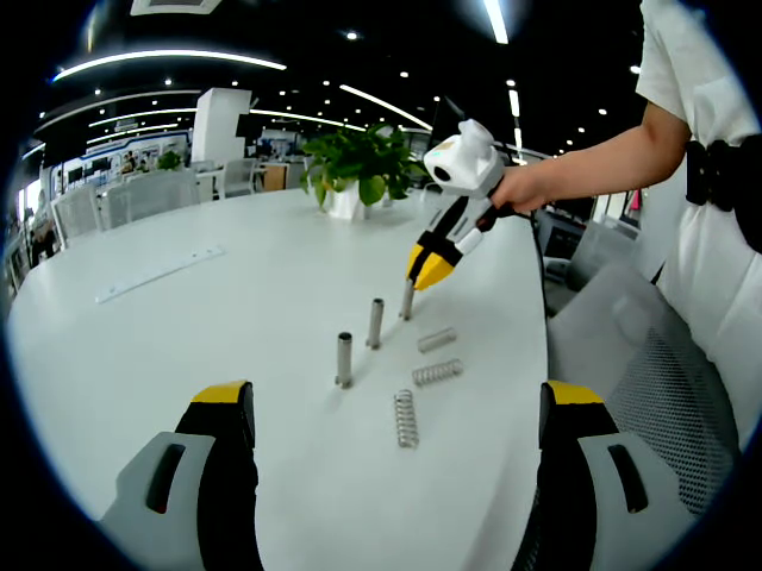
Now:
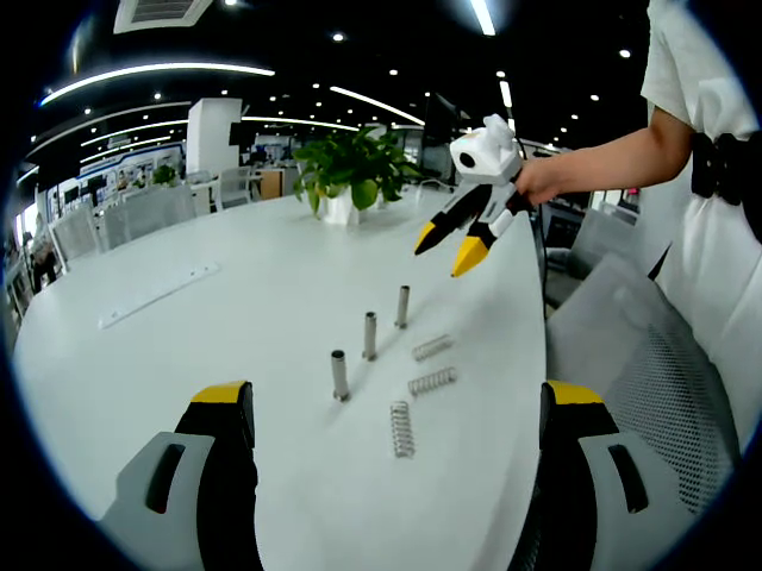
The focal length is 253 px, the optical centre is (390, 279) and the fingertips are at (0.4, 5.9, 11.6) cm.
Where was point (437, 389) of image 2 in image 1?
[441, 381]
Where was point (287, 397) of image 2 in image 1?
[288, 383]
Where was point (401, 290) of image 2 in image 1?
[407, 282]
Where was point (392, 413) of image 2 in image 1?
[395, 402]
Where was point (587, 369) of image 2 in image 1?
[587, 371]
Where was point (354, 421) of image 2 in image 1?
[356, 409]
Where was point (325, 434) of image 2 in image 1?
[327, 421]
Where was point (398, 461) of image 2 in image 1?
[401, 451]
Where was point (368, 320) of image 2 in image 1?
[375, 306]
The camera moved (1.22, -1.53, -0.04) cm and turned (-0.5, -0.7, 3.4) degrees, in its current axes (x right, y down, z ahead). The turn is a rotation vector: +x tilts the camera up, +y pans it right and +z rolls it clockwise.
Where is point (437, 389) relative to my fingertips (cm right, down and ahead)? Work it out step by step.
Same point in image 1: (441, 381)
Lens distortion: too large to triangulate
Depth by eye ~ 23.7 cm
Right of the camera ~ 4.8 cm
Down from the camera ~ 11.3 cm
Offset = (right, down, depth) - fingertips = (4.8, 11.3, 23.7) - (0.4, 5.9, 11.6) = (4.4, 5.4, 12.1) cm
Between the fingers? no
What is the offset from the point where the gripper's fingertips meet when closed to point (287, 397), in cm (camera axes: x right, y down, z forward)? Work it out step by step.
Same point in image 1: (288, 383)
Lens distortion: too large to triangulate
Depth by eye ~ 20.8 cm
Right of the camera ~ -9.9 cm
Down from the camera ~ 11.4 cm
Offset = (right, down, depth) - fingertips = (-9.9, 11.4, 20.8) - (0.4, 5.9, 11.6) = (-10.3, 5.5, 9.2) cm
Between the fingers? no
